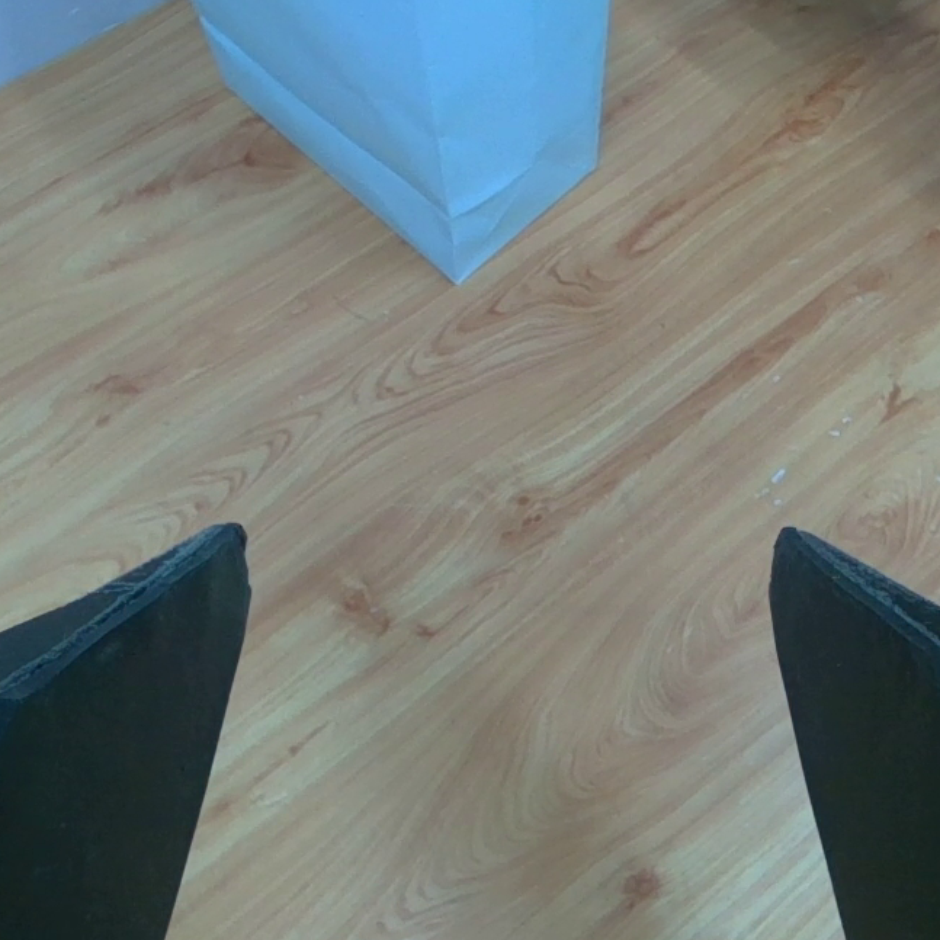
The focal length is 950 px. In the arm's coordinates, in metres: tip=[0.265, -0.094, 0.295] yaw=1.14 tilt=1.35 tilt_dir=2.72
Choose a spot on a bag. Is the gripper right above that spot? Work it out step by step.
Bag: pixel (404, 21)
Spot straight below the gripper: (545, 786)
Error right in the picture ≈ -0.048 m
Error up in the picture ≈ 0.256 m
Picture right, in the arm's axes = (cos(yaw), sin(yaw)) = (cos(1.14), sin(1.14)) = (0.418, 0.909)
Picture up, in the arm's axes = (-sin(yaw), cos(yaw)) = (-0.909, 0.418)
Move = error right · picture right + error up · picture up = -0.048 · (0.418, 0.909) + 0.256 · (-0.909, 0.418) = (-0.253, 0.063) m
Goal = tip + move = (0.265, -0.094) + (-0.253, 0.063) = (0.012, -0.031) m
Length of the move = √((-0.253)² + 0.063²) = 0.261 m
Lined up (within 0.02 m)? 0.261 ≥ 0.02, so no
